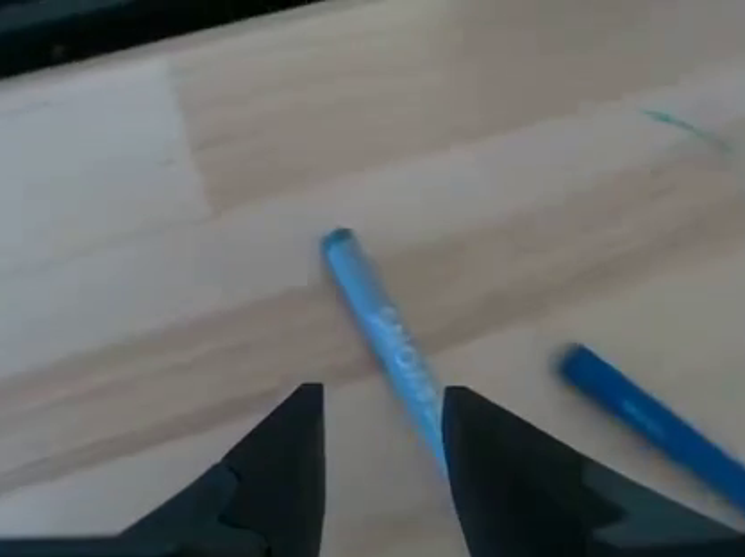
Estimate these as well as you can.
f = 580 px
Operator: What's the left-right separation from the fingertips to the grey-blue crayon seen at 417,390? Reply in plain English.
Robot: I'd say 0.3 inches right.
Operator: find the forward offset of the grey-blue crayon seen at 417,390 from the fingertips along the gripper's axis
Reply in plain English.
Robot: 0.6 inches forward.
